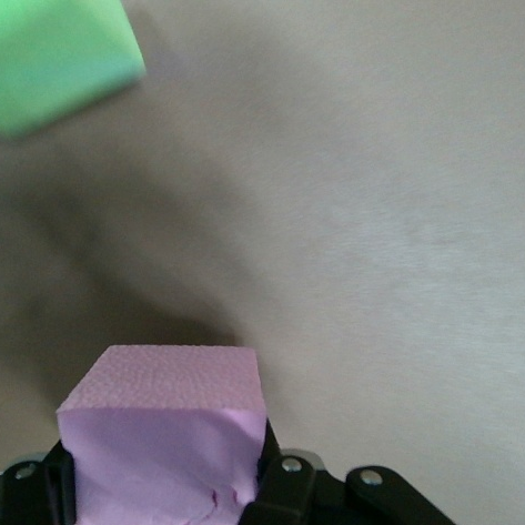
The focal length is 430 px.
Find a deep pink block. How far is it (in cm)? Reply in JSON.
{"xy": [163, 422], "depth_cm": 11.1}
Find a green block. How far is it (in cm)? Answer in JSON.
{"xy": [1, 66], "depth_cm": 12.5}
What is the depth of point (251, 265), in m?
0.183
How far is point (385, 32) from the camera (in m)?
0.166
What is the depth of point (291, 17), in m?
0.170
